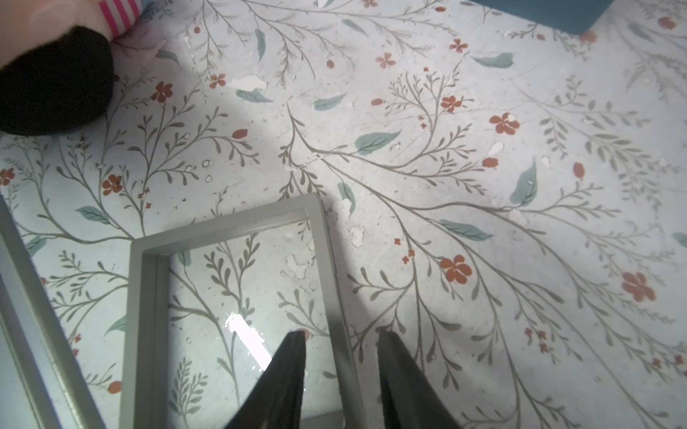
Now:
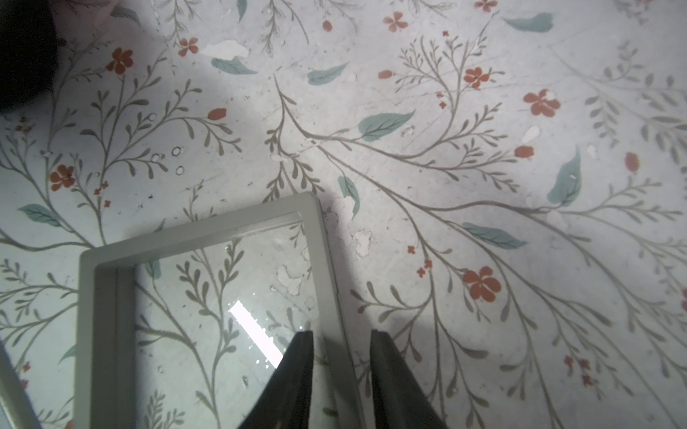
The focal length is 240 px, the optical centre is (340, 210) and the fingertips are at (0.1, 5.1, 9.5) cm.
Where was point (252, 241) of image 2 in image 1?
[266, 235]
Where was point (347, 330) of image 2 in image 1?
[344, 307]
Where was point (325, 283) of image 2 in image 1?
[327, 269]
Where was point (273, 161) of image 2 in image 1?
[285, 170]
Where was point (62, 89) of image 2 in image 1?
[114, 115]
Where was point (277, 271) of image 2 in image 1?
[287, 259]
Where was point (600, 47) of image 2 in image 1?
[551, 79]
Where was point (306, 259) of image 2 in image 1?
[311, 249]
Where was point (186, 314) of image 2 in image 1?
[211, 294]
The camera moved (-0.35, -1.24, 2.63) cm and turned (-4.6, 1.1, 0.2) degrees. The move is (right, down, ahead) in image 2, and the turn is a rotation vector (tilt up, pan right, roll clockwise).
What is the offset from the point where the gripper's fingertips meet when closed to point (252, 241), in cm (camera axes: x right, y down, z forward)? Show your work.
In image 1: (266, 235)
Lens distortion: small
With the camera's turn undone = (266, 235) rotated by (4.6, -1.1, -0.2) degrees = (261, 216)
Shift in y = 216 - 241 = -25 px
Pixels from centre = 216 - 210 = 6 px
Depth = (focal length * move down - pixels from centre * move ahead) / shift = (240 * (-1.24) - 6 * 2.63) / (-25) = (-297.6 - 15.78) / (-25) = -313.38 / (-25) = 12.5 cm
Right of the camera = (x - centre x) * depth / focal length = (252 - 340) * 12.5 / 240 = -4.6 cm
Down from the camera = (y - centre y) * depth / focal length = (241 - 210) * 12.5 / 240 = 1.6 cm
From the fingertips = (right, down, depth) - fingertips = (-4.6, 1.6, 12.5) - (0.1, 5.1, 9.5) = (-4.7, -3.5, 3.0) cm
If I closed now, would that point be between the fingertips? no
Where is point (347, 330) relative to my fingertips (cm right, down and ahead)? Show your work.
In image 1: (344, 307)
Lens distortion: small
With the camera's turn undone = (344, 307) rotated by (4.6, -1.1, -0.2) degrees = (340, 285)
Shift in y = 285 - 330 = -45 px
Pixels from centre = 285 - 210 = 75 px
Depth = (focal length * move down - pixels from centre * move ahead) / shift = (240 * (-1.24) - 75 * 2.63) / (-45) = (-297.6 - 197.25) / (-45) = -494.85 / (-45) = 11.0 cm
Right of the camera ≈ 0.3 cm
Down from the camera ≈ 5.1 cm
From the fingertips = (right, down, depth) - fingertips = (0.3, 5.1, 11.0) - (0.1, 5.1, 9.5) = (0.2, 0.0, 1.5) cm
If I closed now, would that point be between the fingertips? maybe
